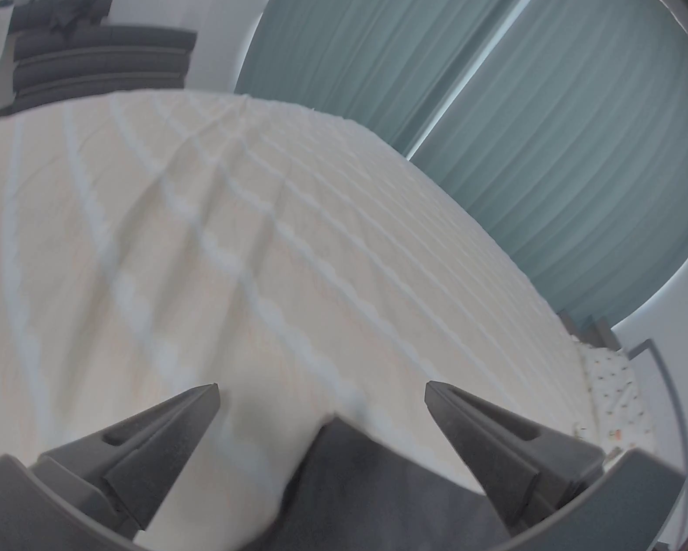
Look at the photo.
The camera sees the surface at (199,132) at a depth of 24.7 centimetres.
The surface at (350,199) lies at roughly 34.4 centimetres from the camera.
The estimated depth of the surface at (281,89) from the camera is 134.3 centimetres.
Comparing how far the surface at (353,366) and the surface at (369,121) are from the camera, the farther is the surface at (369,121).
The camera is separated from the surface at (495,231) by 121.0 centimetres.
